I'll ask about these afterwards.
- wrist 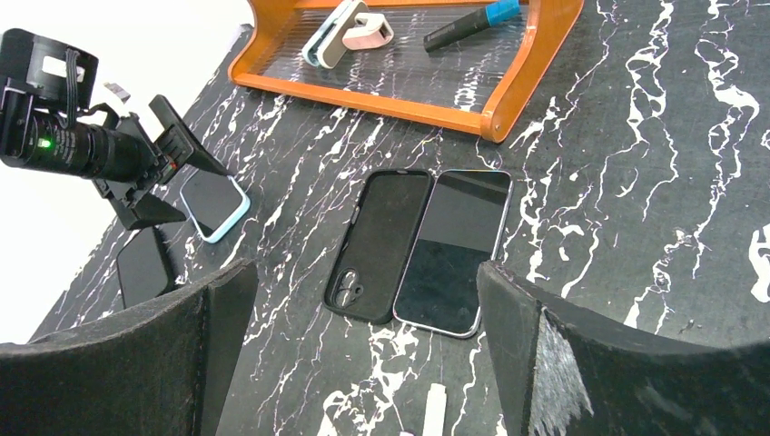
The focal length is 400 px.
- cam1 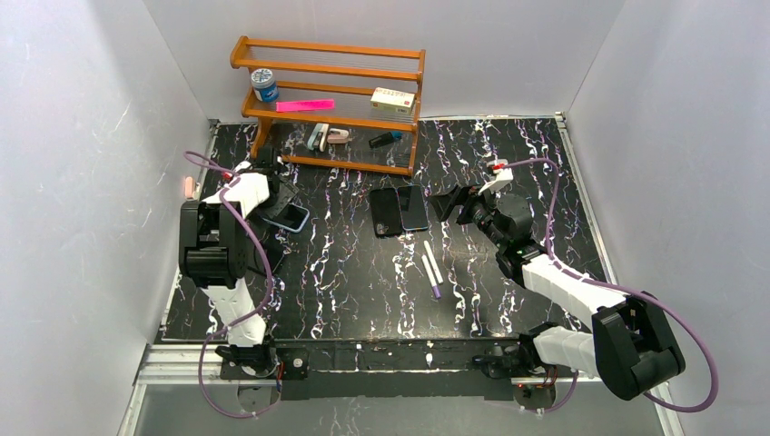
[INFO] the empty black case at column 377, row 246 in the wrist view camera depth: 370 millimetres.
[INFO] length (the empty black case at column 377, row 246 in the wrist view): 155 millimetres.
